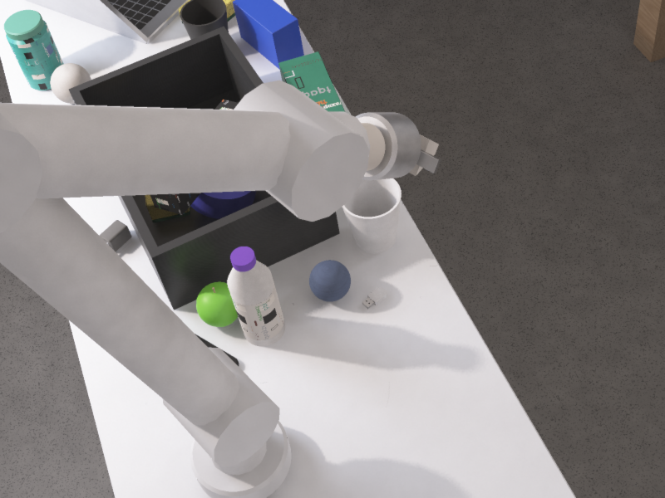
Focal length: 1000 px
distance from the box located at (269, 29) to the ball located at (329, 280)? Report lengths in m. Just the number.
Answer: 0.51
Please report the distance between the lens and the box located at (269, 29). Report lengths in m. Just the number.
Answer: 1.62
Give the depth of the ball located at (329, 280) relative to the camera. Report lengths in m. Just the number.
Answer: 1.33
